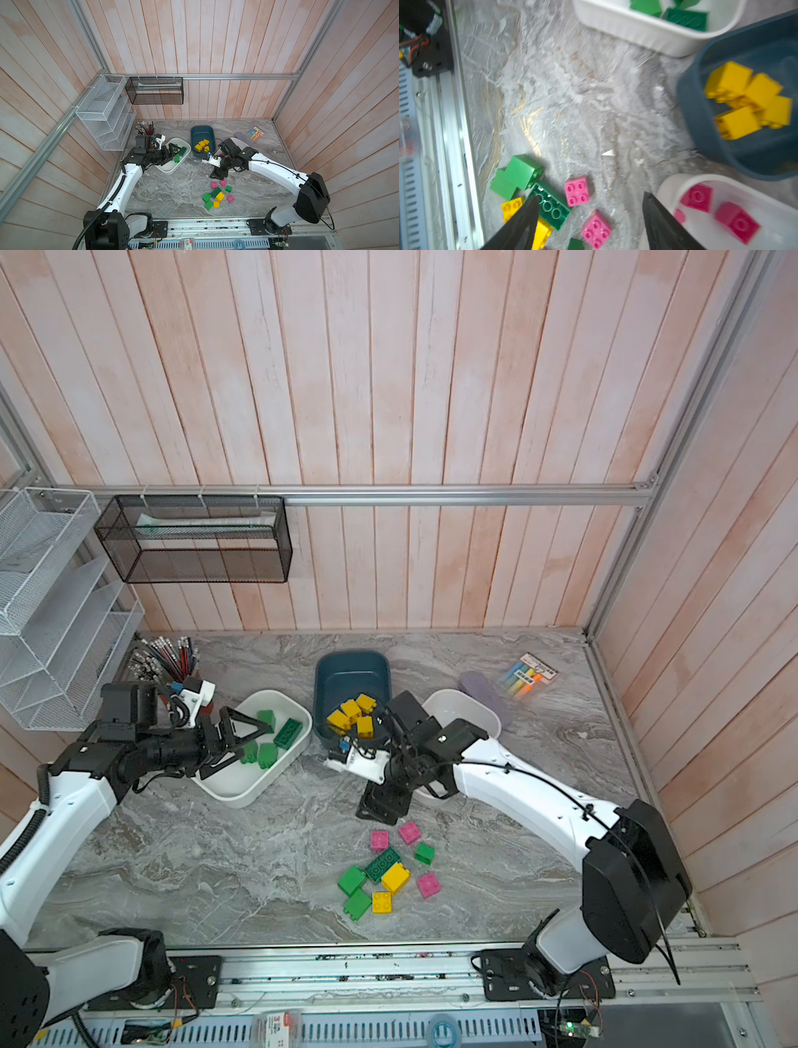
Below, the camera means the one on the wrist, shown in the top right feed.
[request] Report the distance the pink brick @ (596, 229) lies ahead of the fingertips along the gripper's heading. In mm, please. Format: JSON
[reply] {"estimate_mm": 48}
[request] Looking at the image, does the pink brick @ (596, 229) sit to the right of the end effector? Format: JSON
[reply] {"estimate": true}
